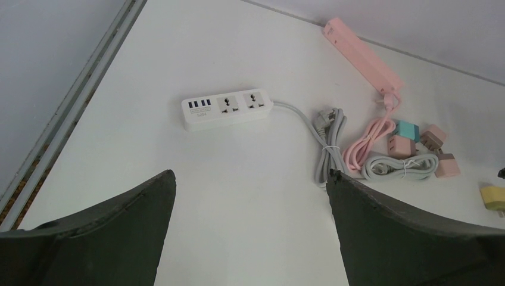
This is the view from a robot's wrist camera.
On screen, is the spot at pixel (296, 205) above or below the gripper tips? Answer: The spot at pixel (296, 205) appears below the gripper tips in the photo.
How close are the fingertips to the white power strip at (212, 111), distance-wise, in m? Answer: I'd put it at 0.301 m.
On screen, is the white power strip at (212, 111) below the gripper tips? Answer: No.
